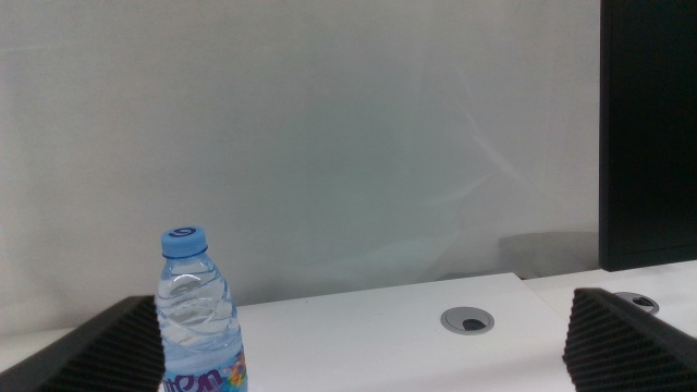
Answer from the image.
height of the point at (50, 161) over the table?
17.0 cm
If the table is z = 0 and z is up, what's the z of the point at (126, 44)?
29.2 cm
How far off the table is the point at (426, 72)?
25.9 cm
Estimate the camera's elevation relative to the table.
27.4 cm
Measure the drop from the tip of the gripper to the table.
21.2 cm
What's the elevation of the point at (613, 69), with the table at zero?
26.4 cm
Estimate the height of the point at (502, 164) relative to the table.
13.9 cm
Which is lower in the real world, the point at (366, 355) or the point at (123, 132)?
The point at (366, 355)
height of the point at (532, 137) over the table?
17.4 cm
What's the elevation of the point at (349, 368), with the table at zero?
0.0 cm
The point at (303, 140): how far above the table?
18.3 cm
